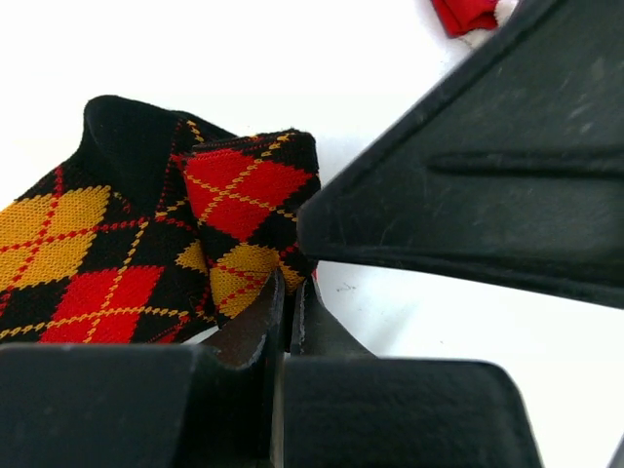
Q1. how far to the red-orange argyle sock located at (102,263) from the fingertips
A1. approx. 78 millimeters

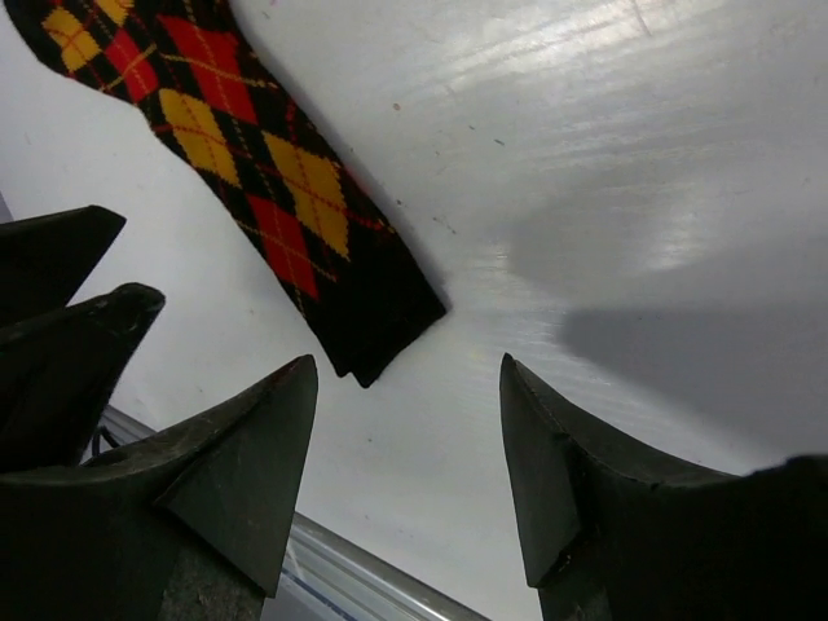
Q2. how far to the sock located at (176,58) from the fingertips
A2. approx. 175 millimeters

